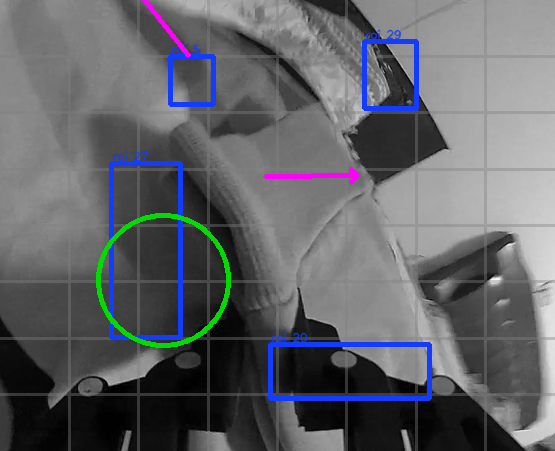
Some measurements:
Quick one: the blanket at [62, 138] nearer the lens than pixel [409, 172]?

Yep.

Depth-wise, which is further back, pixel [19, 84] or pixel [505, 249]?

pixel [505, 249]

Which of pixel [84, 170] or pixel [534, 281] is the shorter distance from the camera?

pixel [84, 170]

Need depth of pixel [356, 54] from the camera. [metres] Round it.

1.2

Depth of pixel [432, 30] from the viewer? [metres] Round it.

1.3

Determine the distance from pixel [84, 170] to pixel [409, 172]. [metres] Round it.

1.8

